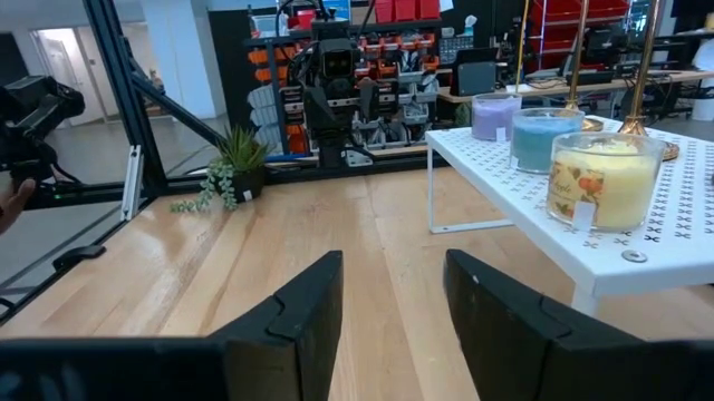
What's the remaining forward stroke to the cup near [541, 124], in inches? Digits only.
7.1
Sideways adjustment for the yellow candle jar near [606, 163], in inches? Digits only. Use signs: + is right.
4.5
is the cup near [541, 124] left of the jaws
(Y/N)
N
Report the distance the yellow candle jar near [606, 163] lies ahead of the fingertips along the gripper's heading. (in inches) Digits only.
3.2
